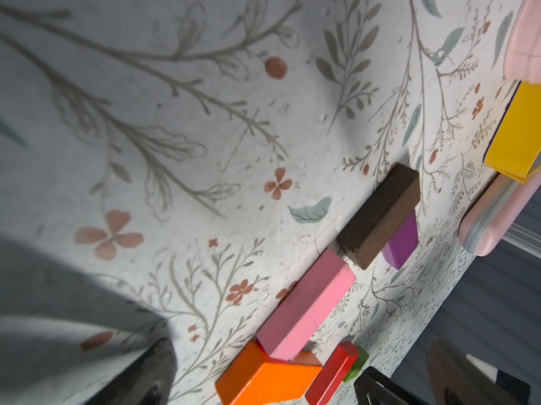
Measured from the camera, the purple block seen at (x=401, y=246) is 19 cm away.
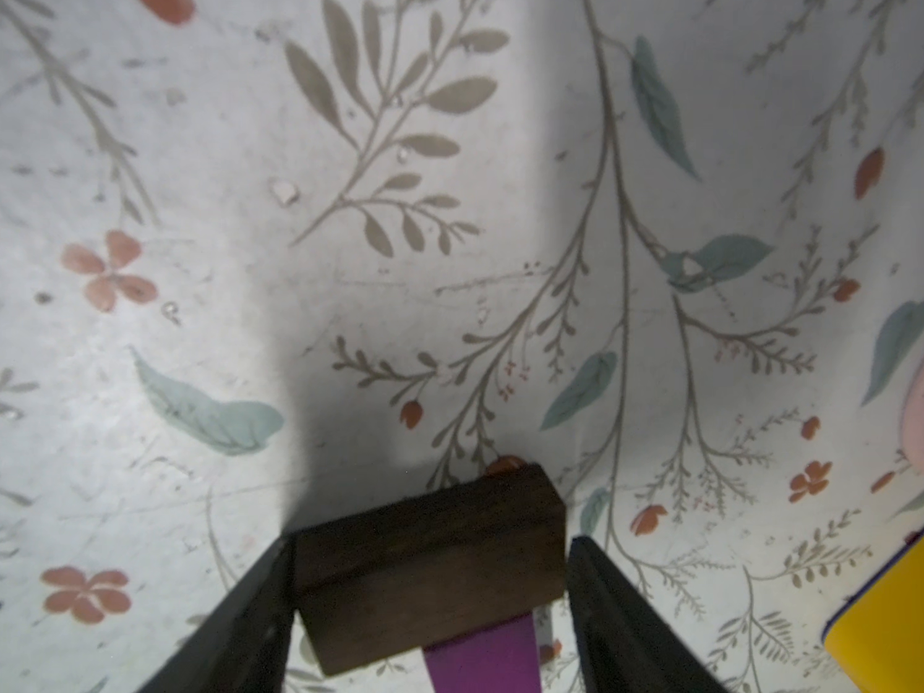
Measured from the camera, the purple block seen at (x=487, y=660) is 10 cm away.
